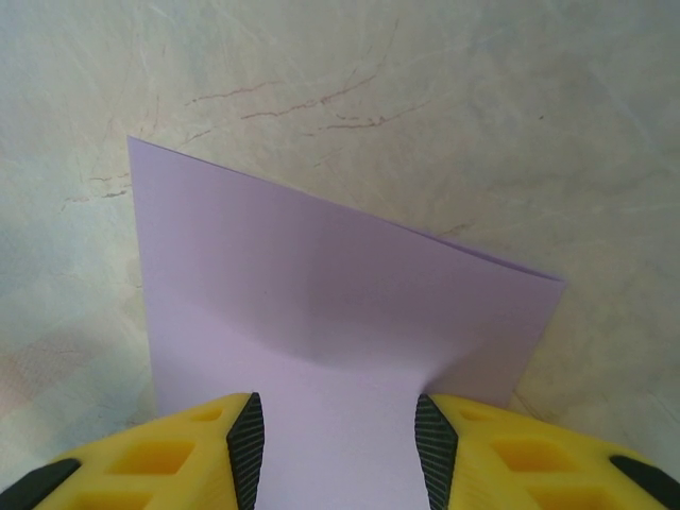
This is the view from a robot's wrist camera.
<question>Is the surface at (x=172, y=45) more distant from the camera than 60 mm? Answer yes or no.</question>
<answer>yes</answer>
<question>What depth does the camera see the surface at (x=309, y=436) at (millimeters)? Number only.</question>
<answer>115</answer>
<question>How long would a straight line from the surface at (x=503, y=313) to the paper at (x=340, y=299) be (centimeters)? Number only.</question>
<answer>3.3</answer>
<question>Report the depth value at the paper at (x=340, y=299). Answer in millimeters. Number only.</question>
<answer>90</answer>
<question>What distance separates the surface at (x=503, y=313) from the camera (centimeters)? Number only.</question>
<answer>7.5</answer>
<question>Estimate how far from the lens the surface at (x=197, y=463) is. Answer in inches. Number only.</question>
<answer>2.5</answer>
